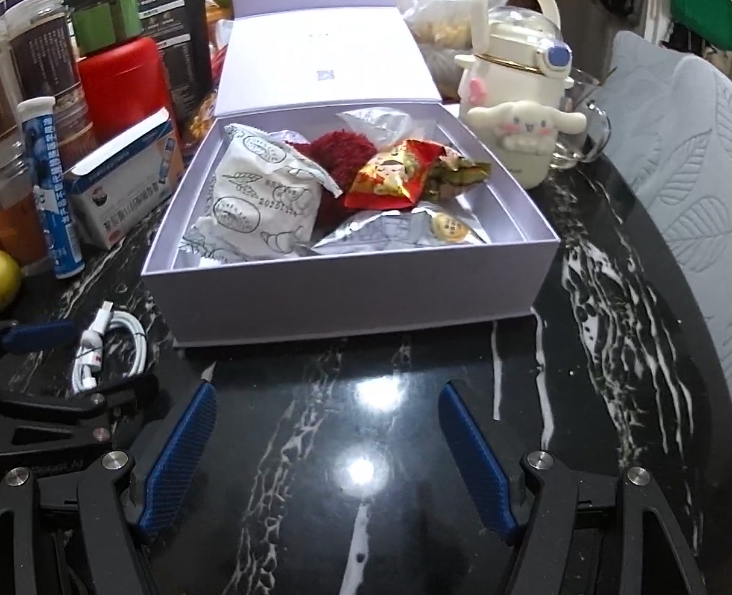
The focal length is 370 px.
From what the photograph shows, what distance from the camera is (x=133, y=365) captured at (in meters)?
0.188

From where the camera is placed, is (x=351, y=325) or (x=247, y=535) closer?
(x=247, y=535)

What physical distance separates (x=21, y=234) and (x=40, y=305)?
6.5 cm

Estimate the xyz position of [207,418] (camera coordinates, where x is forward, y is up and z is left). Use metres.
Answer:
(0.107, -0.039, 0.050)

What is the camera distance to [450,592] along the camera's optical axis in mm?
118

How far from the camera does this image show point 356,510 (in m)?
0.145

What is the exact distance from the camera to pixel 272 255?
20.6 centimetres

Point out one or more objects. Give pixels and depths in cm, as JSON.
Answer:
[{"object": "black marble table", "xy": [607, 294], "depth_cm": 23.5}, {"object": "open lilac gift box", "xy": [354, 288], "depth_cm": 18.3}, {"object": "white printed bread bag", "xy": [257, 198], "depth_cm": 19.8}]

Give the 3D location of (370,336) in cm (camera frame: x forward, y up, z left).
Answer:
(20.9, -2.2, -0.3)

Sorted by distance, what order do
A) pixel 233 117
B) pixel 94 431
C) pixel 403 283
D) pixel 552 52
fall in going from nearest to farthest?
1. pixel 94 431
2. pixel 403 283
3. pixel 552 52
4. pixel 233 117

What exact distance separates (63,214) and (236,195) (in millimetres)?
158

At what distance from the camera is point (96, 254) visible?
10.09 inches

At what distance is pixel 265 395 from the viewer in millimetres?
183

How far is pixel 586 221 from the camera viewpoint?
29.5 centimetres

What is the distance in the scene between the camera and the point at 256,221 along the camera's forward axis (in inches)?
7.75

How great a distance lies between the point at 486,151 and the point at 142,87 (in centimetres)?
32.2

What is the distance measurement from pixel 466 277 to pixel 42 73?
0.363 meters

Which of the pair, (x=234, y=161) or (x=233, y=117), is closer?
(x=234, y=161)
